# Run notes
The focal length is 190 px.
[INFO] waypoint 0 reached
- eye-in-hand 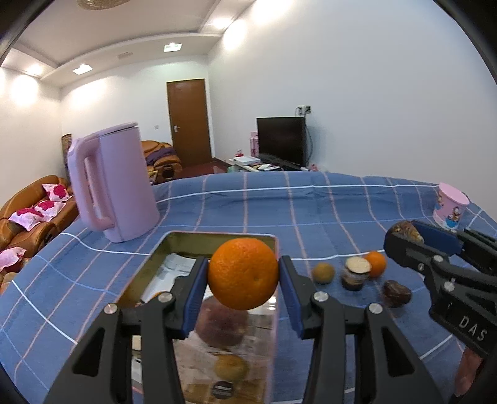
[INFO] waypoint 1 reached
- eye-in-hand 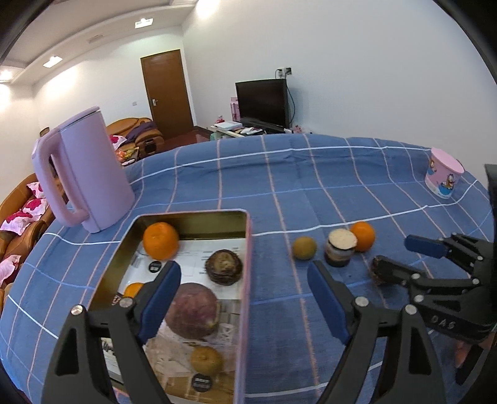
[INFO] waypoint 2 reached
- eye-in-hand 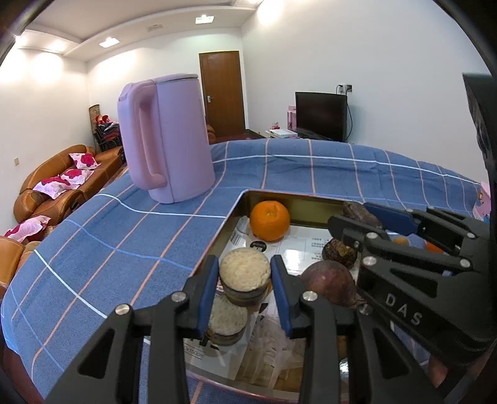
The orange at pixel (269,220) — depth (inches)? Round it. 8
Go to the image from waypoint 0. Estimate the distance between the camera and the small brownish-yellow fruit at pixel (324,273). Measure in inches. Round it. 8
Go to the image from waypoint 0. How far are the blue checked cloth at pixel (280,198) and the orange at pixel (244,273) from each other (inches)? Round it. 11
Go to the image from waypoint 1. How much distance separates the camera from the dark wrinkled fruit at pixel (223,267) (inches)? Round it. 7
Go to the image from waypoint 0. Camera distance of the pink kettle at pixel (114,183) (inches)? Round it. 11
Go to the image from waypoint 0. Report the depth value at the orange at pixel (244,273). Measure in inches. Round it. 4
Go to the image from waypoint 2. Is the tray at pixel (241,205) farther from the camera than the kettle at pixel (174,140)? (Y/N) N
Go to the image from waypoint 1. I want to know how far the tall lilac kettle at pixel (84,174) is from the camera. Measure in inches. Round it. 9
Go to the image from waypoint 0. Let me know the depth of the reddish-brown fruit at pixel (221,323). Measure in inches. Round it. 5
